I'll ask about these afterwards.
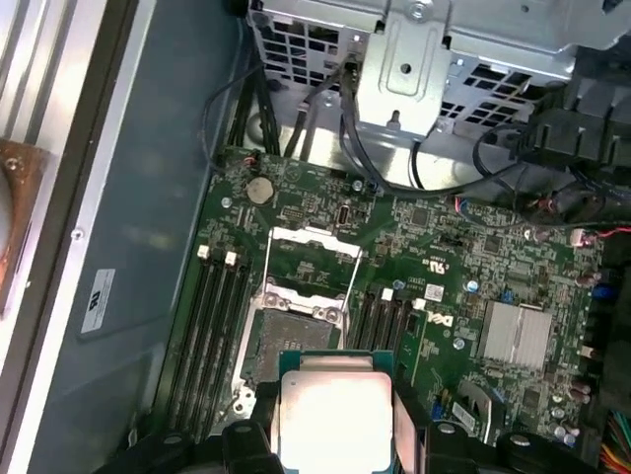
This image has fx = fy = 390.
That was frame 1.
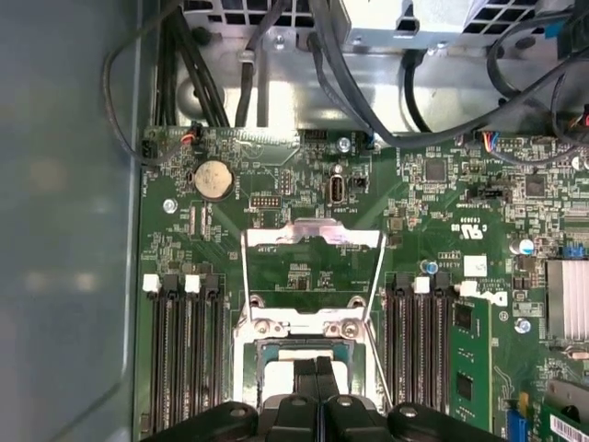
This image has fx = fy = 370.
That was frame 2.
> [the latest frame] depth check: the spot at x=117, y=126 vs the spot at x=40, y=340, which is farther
Between the spot at x=117, y=126 and the spot at x=40, y=340, the greater distance from the camera belongs to the spot at x=117, y=126.
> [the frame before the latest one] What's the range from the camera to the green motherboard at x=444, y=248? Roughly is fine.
The range from the camera to the green motherboard at x=444, y=248 is 30 centimetres.
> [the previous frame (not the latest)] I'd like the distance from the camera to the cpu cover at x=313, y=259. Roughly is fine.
Measured from the camera, the cpu cover at x=313, y=259 is 30 centimetres away.
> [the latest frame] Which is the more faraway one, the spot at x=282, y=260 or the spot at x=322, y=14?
Checking the spot at x=282, y=260 against the spot at x=322, y=14, the farther from the camera turns out to be the spot at x=282, y=260.
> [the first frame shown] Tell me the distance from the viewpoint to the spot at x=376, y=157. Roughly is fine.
The distance between the lens and the spot at x=376, y=157 is 32 centimetres.
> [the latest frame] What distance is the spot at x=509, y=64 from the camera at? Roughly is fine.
The distance from the camera to the spot at x=509, y=64 comes out to 23 centimetres.
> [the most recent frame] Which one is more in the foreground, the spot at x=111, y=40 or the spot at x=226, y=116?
In the comparison between the spot at x=111, y=40 and the spot at x=226, y=116, the closer to the camera is the spot at x=111, y=40.
